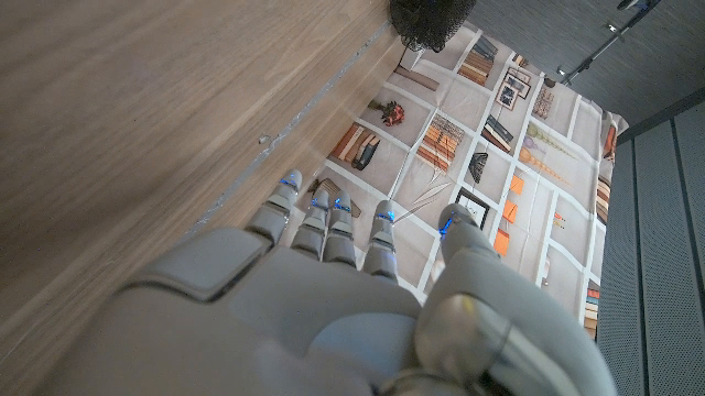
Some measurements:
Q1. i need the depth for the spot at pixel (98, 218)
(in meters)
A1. approximately 0.150 m

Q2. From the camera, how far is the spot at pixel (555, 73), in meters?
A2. approximately 1.739 m

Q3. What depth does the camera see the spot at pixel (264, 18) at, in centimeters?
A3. approximately 18.2 cm

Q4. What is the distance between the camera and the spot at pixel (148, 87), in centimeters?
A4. approximately 13.4 cm

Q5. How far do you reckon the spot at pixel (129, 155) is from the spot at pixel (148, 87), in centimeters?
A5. approximately 4.0 cm

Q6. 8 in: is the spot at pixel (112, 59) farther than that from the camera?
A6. no

